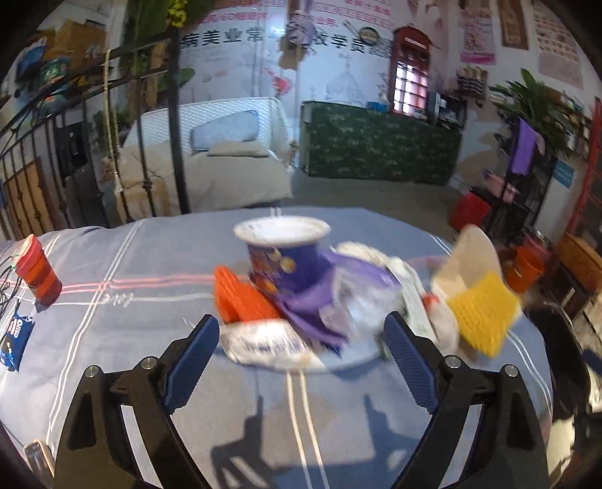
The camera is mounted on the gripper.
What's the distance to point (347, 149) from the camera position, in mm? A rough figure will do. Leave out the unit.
1952
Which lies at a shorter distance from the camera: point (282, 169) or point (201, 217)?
point (201, 217)
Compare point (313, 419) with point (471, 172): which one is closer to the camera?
point (313, 419)
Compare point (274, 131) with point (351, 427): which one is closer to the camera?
point (351, 427)
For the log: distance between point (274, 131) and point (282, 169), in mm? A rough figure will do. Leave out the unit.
479
